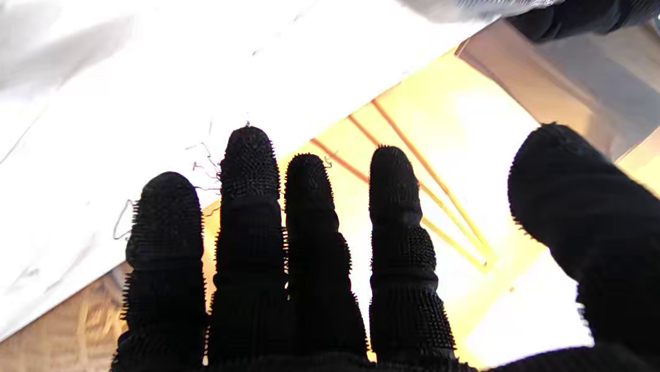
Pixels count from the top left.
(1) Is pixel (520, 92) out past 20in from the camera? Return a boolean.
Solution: True
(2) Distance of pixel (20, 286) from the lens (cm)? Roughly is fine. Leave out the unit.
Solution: 35
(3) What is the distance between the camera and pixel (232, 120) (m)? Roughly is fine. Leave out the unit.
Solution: 0.37
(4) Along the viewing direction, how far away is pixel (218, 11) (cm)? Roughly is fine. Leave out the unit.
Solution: 23
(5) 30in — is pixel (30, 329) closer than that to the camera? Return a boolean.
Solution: True
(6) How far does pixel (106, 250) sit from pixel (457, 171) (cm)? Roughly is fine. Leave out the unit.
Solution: 55
